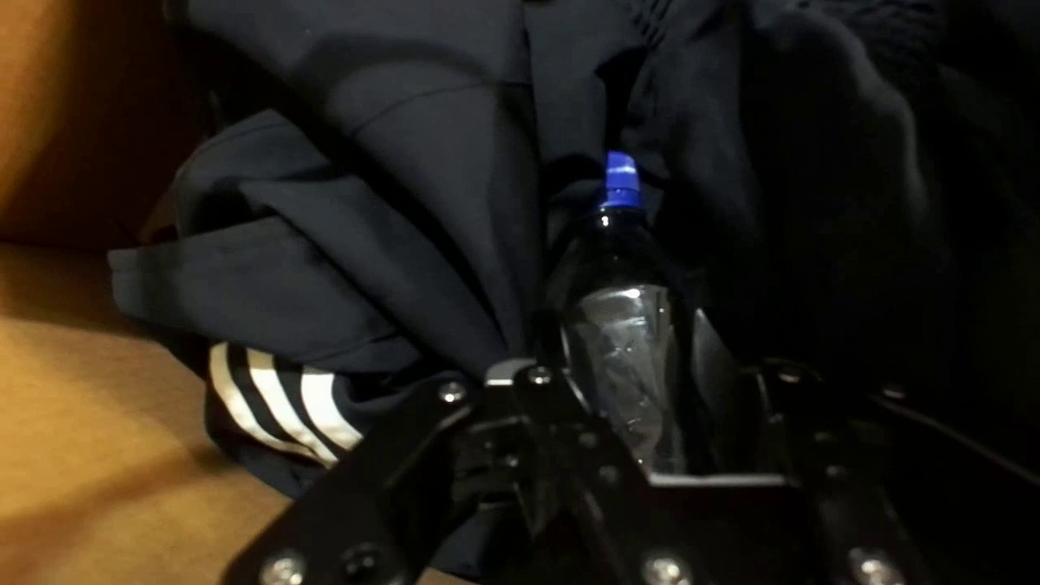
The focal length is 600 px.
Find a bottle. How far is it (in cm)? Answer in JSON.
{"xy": [615, 299], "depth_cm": 16.0}
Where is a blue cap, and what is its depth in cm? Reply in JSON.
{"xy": [622, 173], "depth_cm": 18.5}
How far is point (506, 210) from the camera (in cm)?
15.6
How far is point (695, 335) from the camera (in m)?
0.150
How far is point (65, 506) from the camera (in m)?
0.137
